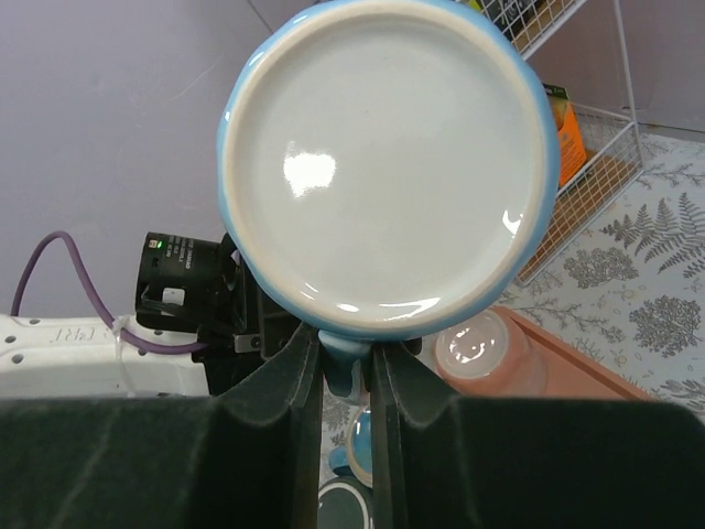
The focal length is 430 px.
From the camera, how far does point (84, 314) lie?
72.1 cm

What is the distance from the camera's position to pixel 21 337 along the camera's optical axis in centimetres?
32.5

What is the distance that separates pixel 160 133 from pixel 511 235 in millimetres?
689

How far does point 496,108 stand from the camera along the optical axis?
0.308 ft

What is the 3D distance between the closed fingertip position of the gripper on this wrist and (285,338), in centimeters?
8.0

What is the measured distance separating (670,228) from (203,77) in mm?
653

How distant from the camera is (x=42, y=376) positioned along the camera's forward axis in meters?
0.320

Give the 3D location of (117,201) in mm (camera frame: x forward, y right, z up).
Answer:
(675, -370, 107)

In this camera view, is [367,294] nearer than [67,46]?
Yes

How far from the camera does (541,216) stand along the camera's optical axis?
96 mm

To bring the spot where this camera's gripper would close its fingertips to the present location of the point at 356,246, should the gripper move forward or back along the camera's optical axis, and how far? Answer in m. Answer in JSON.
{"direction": "back", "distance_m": 0.050}

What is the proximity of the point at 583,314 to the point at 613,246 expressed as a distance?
0.088 meters

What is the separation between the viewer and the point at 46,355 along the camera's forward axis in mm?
319

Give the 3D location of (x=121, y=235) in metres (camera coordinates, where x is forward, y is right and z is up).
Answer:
(0.699, -0.376, 0.055)

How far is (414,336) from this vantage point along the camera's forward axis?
10.4cm

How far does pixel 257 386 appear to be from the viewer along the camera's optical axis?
8.6 centimetres

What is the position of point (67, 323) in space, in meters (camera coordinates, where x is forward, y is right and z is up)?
(0.344, -0.229, -0.043)

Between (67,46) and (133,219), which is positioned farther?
(133,219)

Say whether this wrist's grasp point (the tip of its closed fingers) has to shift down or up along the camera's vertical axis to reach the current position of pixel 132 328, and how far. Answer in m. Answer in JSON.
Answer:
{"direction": "down", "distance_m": 0.027}

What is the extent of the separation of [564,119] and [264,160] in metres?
0.465

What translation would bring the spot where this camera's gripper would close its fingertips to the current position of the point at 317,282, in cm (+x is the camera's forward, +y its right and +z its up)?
(-4.8, -0.7, 1.6)

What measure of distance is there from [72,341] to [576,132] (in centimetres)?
53.7

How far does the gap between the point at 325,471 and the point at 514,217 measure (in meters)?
0.492

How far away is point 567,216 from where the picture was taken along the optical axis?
1.680 feet

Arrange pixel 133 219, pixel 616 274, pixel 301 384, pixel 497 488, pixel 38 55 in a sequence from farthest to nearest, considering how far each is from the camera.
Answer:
pixel 133 219, pixel 38 55, pixel 616 274, pixel 301 384, pixel 497 488

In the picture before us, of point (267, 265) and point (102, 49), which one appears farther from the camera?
point (102, 49)

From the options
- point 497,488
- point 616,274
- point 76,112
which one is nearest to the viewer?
point 497,488
